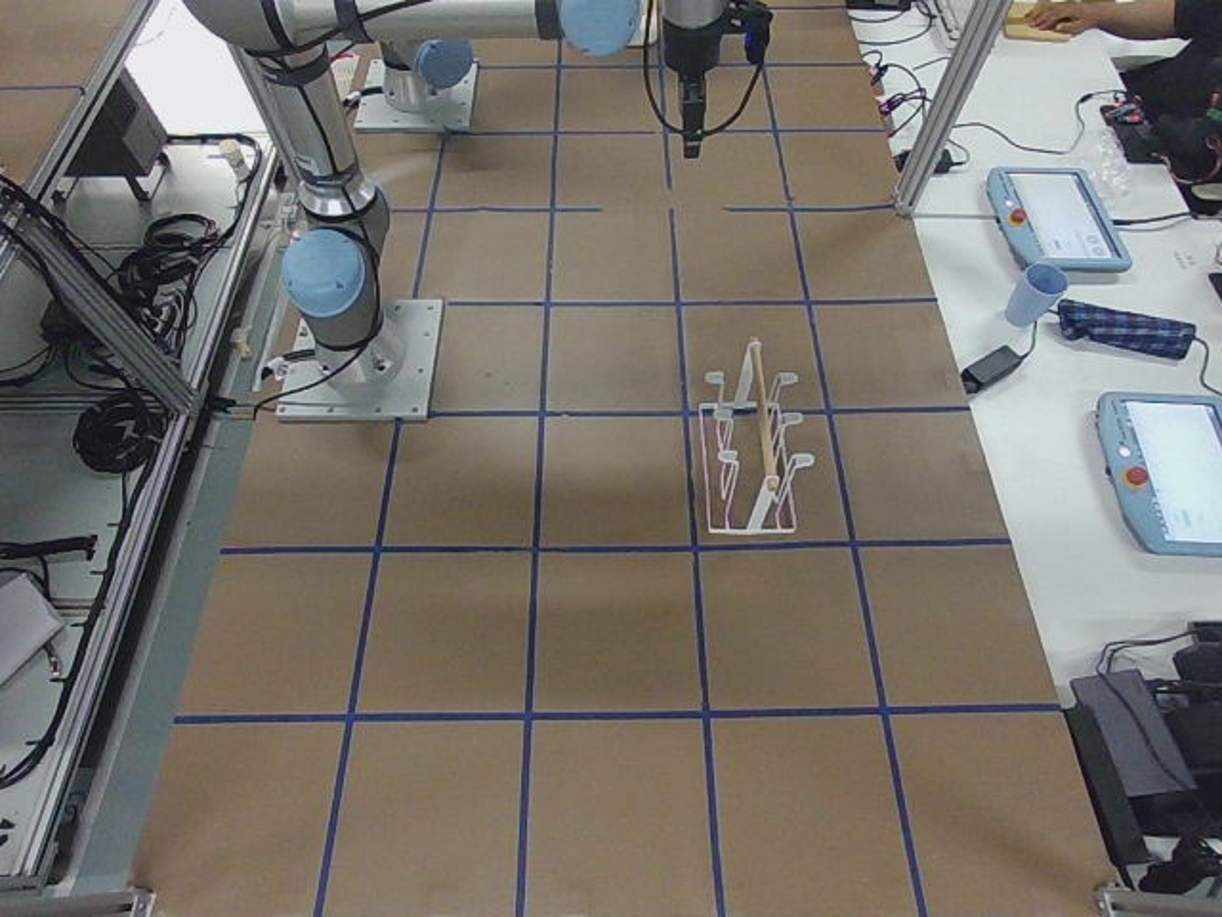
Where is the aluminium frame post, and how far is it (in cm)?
(976, 42), 111.0 cm
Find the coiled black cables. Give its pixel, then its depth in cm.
(123, 430), 199.0 cm
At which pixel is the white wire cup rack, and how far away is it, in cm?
(753, 478), 111.8 cm
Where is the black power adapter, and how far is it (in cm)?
(974, 375), 127.4 cm
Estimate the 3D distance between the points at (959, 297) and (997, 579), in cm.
62.8
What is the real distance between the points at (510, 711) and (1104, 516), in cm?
100.5
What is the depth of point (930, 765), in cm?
91.0
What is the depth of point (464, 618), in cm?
101.1
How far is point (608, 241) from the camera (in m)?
1.379
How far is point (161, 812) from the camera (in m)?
0.889
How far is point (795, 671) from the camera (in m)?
0.970
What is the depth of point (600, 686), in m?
0.963
